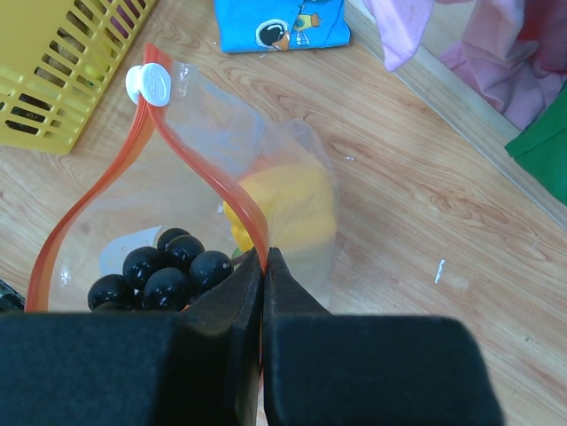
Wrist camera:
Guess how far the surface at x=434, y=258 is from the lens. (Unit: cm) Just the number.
36.8

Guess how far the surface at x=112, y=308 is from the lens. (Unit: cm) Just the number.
13.5

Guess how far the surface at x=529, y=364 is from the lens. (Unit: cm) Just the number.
34.6

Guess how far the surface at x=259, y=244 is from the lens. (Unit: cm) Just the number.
12.2

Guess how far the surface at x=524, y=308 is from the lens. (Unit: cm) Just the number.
35.2

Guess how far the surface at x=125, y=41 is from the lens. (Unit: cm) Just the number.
41.9

